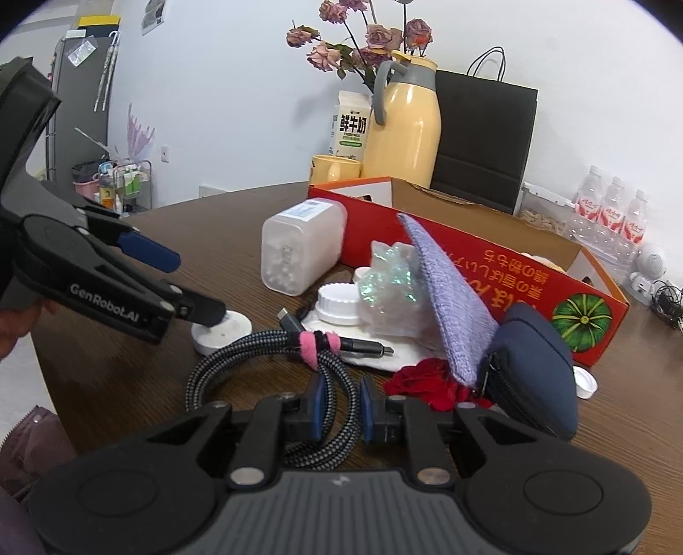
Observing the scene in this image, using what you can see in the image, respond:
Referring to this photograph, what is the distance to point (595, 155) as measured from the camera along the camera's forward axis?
0.479 metres

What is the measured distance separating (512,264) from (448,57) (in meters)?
0.685

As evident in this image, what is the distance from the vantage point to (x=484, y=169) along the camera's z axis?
1.841ft

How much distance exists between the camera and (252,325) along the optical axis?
8.62 inches

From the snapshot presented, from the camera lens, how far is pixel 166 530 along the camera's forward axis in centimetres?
3.6

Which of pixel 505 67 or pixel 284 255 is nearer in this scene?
pixel 284 255

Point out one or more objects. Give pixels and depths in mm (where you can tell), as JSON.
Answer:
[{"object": "navy zip pouch", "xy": [538, 376], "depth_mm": 131}, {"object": "ribbed white cap", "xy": [339, 305], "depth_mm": 211}, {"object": "coiled braided cable", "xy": [265, 348]}, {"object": "pink strap", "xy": [308, 347], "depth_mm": 160}]

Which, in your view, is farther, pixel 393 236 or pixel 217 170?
pixel 217 170

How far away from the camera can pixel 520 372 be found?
133mm

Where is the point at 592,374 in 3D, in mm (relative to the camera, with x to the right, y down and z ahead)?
(231, 61, 221)

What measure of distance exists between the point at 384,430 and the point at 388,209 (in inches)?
8.60

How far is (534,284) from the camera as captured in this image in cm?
23.2

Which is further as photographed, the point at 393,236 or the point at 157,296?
the point at 393,236

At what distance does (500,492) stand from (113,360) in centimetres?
22.0

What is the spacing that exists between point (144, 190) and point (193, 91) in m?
0.706

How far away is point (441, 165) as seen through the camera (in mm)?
613

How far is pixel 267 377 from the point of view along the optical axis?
0.173 meters

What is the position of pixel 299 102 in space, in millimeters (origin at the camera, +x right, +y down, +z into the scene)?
(-135, -657, 854)
